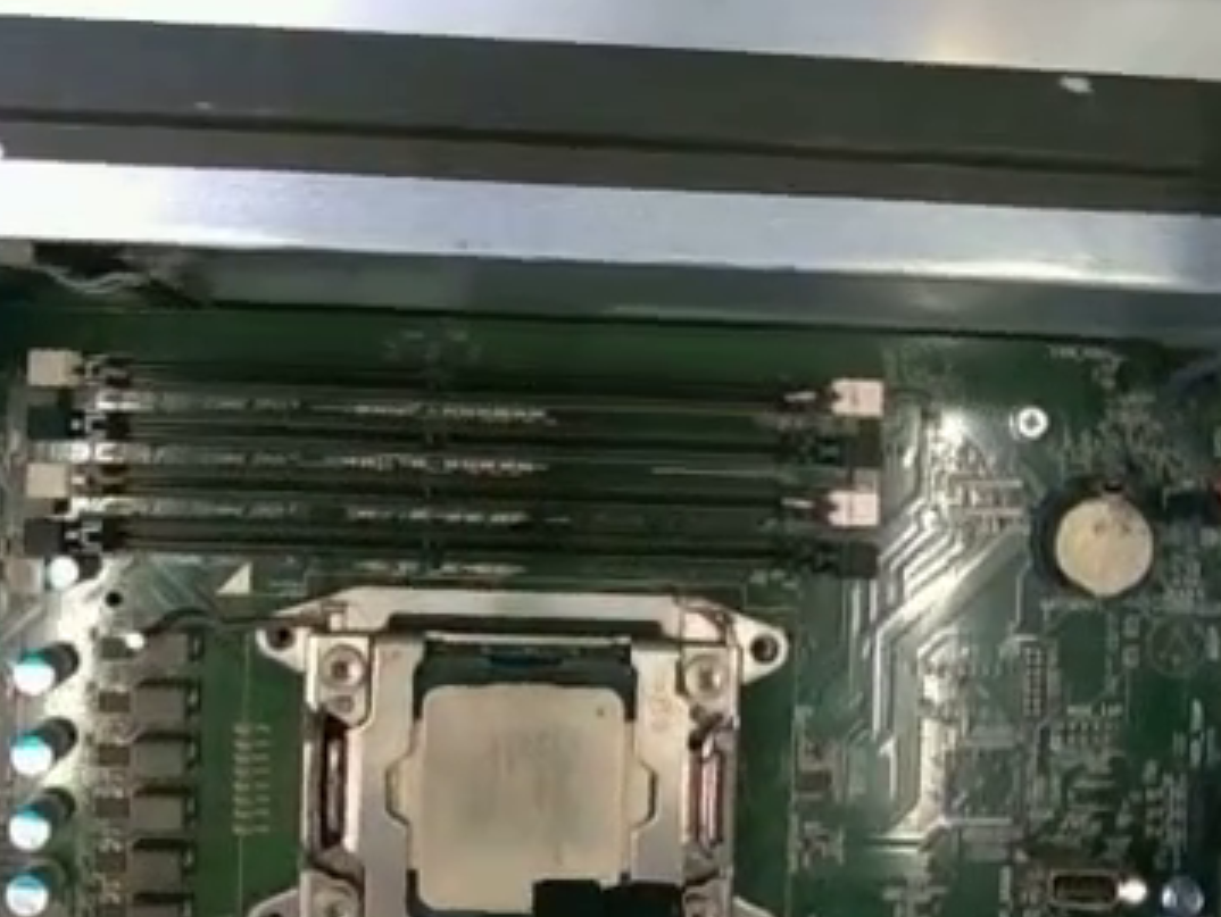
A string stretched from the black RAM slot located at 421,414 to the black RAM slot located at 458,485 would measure 16 mm.
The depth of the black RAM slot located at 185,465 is 258 mm.
